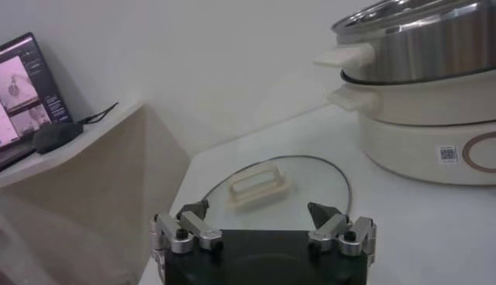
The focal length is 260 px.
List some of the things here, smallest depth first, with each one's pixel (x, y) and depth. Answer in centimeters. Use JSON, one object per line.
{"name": "white electric steamer pot", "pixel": [419, 76], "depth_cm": 26.6}
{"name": "glass pot lid", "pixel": [275, 193], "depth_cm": 40.7}
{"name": "black computer mouse", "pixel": [49, 137], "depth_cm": 47.5}
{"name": "laptop", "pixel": [30, 98], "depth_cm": 67.6}

